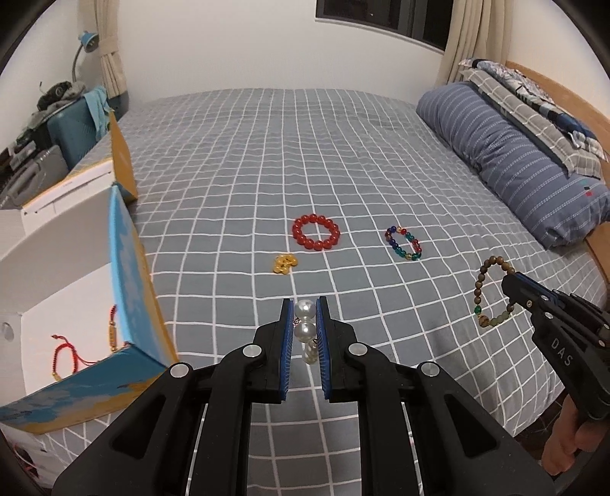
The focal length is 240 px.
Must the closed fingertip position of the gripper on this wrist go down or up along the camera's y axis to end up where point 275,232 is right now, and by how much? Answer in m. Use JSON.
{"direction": "up", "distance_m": 0.061}

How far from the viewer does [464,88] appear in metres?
0.61

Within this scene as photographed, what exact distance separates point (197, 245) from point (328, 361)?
0.964ft

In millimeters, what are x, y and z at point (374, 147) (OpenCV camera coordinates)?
(219, -316, 645)

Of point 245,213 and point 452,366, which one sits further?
point 245,213

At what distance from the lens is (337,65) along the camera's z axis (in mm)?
843

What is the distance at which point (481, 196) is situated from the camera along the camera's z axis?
517 millimetres

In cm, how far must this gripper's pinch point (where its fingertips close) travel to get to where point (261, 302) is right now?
14.6

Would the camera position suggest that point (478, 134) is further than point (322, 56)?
No

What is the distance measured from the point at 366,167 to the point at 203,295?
0.47 metres

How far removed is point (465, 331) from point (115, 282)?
0.39 m

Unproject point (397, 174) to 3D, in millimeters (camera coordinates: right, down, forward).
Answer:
(240, -194, 540)

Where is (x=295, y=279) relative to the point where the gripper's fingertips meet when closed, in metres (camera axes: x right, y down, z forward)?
(-0.009, 0.001, 0.160)

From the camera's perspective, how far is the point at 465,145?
638 millimetres

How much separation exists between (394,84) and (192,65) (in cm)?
99.4

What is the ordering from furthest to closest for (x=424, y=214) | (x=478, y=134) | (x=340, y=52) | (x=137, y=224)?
1. (x=340, y=52)
2. (x=478, y=134)
3. (x=424, y=214)
4. (x=137, y=224)

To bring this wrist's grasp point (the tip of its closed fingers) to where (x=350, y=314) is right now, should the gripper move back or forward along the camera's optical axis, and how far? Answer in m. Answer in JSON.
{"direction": "forward", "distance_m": 0.132}

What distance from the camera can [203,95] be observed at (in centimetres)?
81.8

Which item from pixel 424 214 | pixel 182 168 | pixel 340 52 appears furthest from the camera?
pixel 340 52

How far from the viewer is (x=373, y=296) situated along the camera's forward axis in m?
0.28

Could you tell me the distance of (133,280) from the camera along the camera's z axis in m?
0.18

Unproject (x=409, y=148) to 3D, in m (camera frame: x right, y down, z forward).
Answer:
(0.357, -0.344, 0.680)

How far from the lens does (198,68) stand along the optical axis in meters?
0.77

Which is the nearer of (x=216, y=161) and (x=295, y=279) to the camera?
(x=295, y=279)

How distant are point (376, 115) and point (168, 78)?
0.99m

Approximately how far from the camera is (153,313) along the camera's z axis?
21.0cm

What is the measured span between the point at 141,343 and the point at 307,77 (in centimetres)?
116.8
